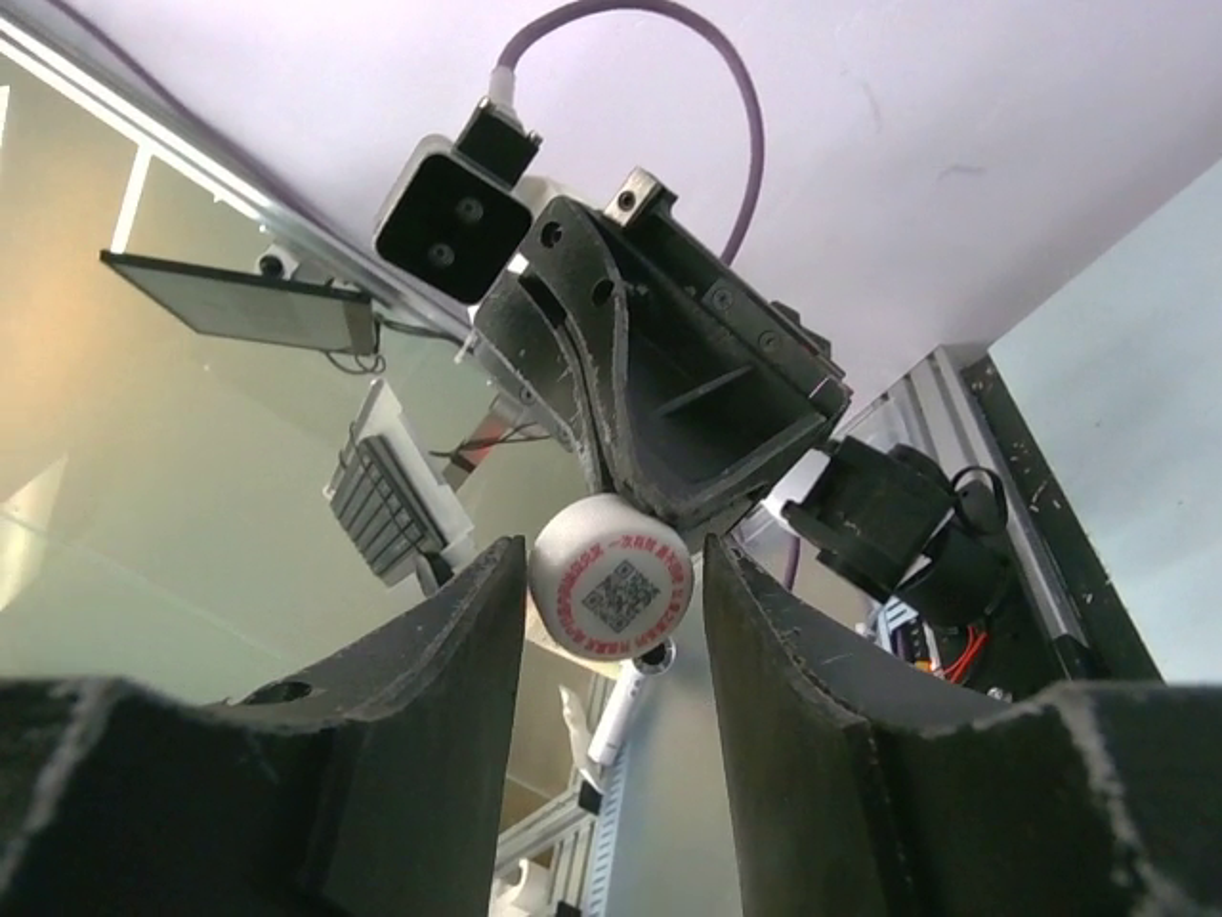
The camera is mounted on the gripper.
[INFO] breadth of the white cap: 31 millimetres.
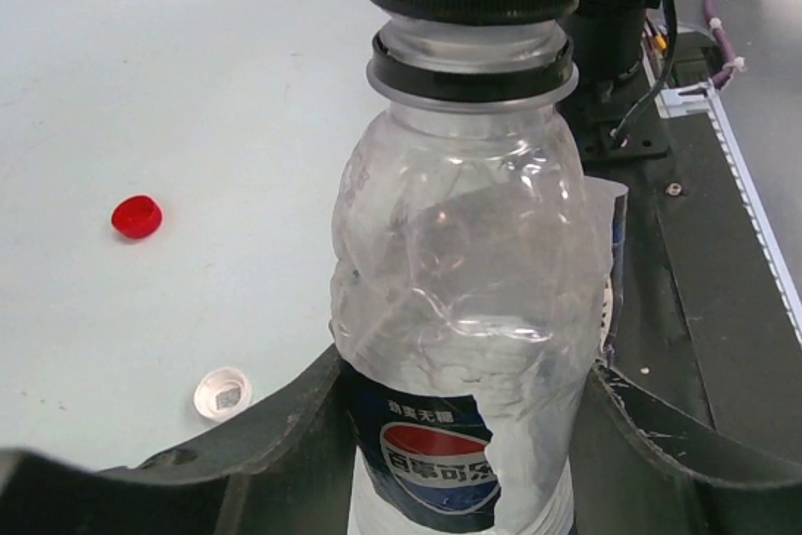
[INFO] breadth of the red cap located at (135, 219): 30 millimetres.
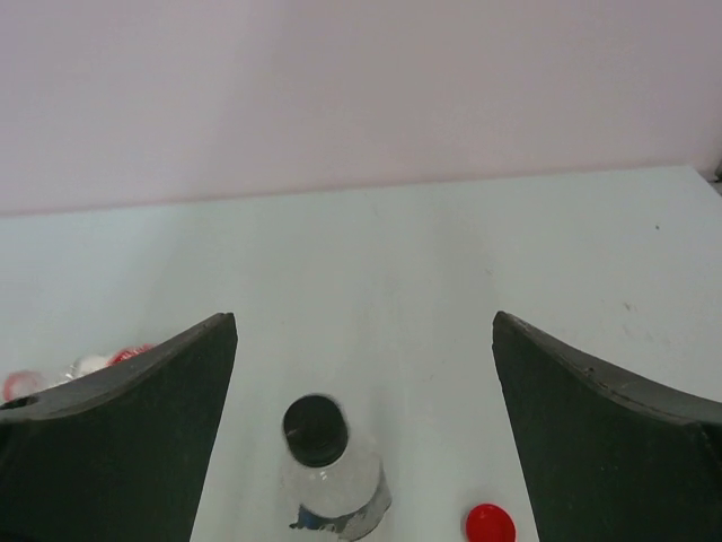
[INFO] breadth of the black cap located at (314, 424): 27 millimetres.
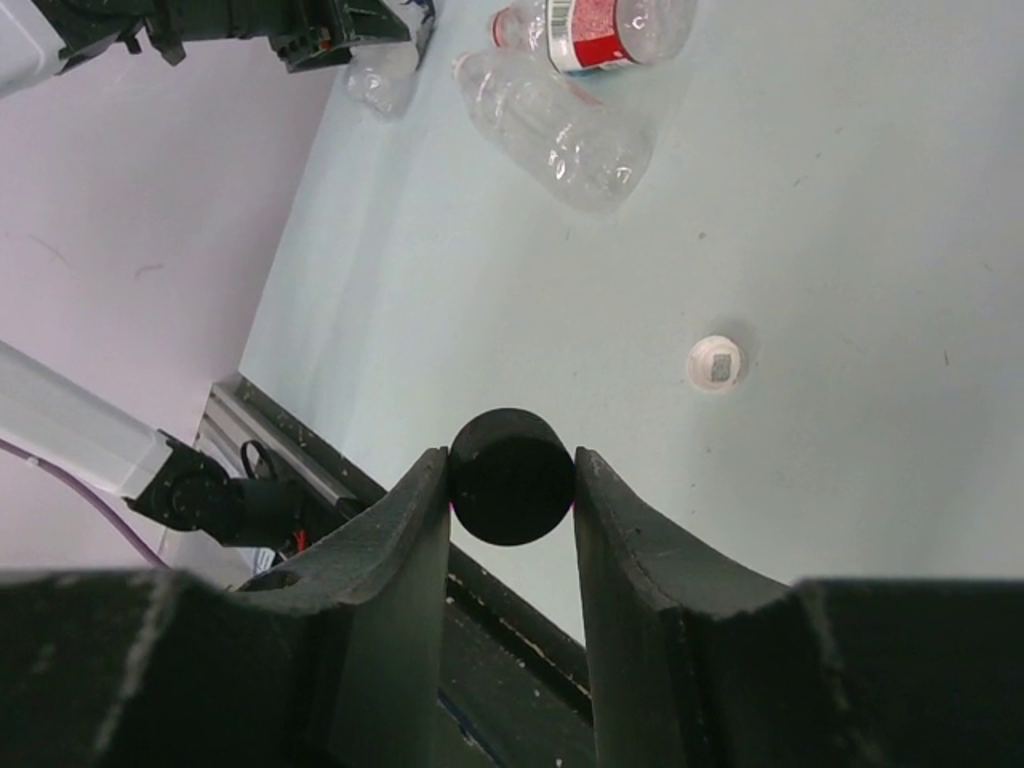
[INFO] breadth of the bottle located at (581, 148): 70 millimetres.
